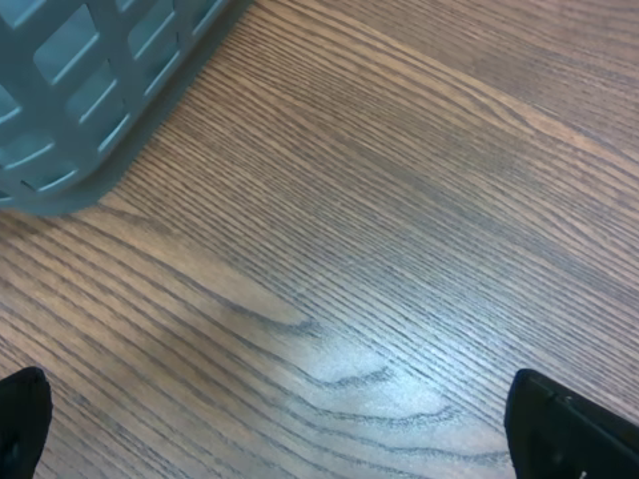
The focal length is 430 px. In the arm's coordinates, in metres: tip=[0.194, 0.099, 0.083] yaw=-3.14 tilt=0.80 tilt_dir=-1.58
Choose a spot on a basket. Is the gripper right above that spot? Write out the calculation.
Basket: pixel (93, 53)
Going straight down, the gripper lands at: (265, 393)
Offset right in the image: about -0.054 m
Offset up in the image: about 0.094 m
Image right, in the arm's axes = (cos(yaw), sin(yaw)) = (cos(-3.14), sin(-3.14)) = (-1.000, -0.002)
Image up, in the arm's axes = (-sin(yaw), cos(yaw)) = (0.002, -1.000)
Move = offset right * image right + offset up * image up = -0.054 * (-1.000, -0.002) + 0.094 * (0.002, -1.000) = (0.054, -0.094) m
New position = tip + move = (0.194, 0.099) + (0.054, -0.094) = (0.248, 0.005) m
Length of the move = sqrt(0.054^2 + (-0.094)^2) = 0.108 m
Lined up (within 0.02 m)? 0.108 >= 0.02, so no
